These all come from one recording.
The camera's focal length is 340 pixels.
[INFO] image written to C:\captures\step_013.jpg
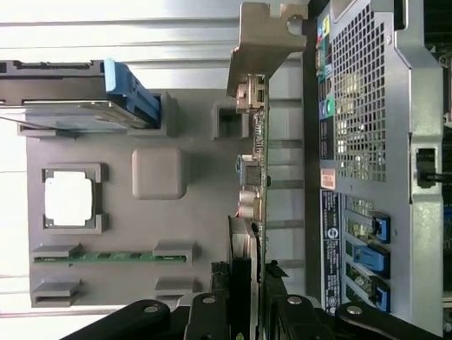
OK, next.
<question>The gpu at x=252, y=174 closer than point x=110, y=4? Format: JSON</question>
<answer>{"value": true}</answer>
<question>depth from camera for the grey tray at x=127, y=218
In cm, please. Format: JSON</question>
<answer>{"value_cm": 33.1}</answer>
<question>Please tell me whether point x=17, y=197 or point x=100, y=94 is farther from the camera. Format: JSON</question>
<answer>{"value": "point x=17, y=197"}</answer>
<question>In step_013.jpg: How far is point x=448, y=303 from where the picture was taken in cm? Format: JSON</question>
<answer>{"value_cm": 31.3}</answer>
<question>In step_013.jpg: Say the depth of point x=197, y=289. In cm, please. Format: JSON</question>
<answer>{"value_cm": 32.2}</answer>
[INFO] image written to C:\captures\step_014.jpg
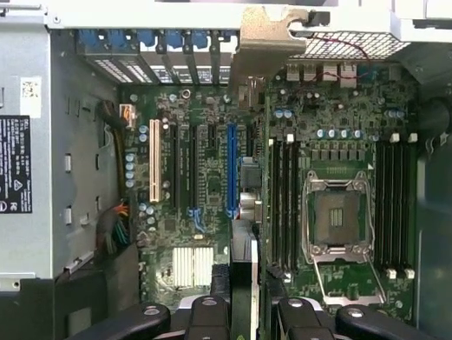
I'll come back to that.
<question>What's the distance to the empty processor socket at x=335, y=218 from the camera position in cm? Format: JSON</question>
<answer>{"value_cm": 37.5}</answer>
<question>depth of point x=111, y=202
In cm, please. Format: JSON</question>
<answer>{"value_cm": 34.6}</answer>
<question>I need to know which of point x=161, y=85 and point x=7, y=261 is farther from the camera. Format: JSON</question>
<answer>{"value": "point x=161, y=85"}</answer>
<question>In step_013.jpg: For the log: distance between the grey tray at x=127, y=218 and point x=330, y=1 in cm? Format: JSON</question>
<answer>{"value_cm": 26.5}</answer>
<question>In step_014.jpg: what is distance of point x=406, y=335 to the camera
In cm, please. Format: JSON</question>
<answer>{"value_cm": 8.7}</answer>
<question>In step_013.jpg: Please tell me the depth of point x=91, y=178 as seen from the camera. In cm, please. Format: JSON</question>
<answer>{"value_cm": 31.7}</answer>
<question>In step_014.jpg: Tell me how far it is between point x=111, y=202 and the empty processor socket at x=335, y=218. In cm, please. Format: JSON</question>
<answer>{"value_cm": 23.9}</answer>
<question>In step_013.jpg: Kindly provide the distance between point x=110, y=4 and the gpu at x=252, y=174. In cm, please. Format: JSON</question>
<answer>{"value_cm": 27.4}</answer>
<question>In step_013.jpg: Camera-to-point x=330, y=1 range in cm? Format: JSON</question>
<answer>{"value_cm": 28.0}</answer>
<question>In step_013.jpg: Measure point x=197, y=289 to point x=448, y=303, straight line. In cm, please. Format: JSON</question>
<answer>{"value_cm": 23.6}</answer>
